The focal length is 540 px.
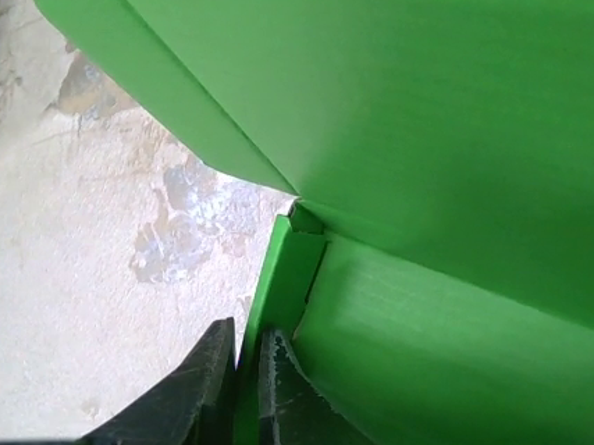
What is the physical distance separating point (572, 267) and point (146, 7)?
7.3 cm

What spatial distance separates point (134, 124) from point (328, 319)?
0.360ft

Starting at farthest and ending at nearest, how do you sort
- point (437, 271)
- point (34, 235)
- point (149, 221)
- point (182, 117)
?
point (34, 235)
point (149, 221)
point (437, 271)
point (182, 117)

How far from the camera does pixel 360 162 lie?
85 mm

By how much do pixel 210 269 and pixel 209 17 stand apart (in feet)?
0.396

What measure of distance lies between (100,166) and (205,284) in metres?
0.070

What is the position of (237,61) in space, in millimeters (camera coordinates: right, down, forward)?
(-8, -21, 72)

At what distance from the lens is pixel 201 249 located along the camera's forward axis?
180 millimetres

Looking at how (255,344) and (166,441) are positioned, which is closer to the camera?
(166,441)

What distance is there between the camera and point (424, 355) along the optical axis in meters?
0.127

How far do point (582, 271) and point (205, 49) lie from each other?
0.216ft

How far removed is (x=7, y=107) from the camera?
0.246 metres

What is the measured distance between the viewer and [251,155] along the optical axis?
0.367 feet

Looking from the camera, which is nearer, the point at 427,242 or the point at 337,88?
the point at 337,88

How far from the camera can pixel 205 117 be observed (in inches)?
3.92

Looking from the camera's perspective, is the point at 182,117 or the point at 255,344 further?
the point at 255,344

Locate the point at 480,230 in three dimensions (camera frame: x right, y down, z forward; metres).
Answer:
(0.030, 0.001, 0.089)

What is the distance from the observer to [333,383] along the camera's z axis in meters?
0.143

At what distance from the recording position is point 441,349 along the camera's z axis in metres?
0.125

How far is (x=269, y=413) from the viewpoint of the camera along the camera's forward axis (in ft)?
0.273

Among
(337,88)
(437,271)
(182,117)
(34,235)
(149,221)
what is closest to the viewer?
(337,88)

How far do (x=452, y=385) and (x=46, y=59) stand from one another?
0.692 feet

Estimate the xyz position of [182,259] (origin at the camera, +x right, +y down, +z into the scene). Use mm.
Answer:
(-39, 13, 184)
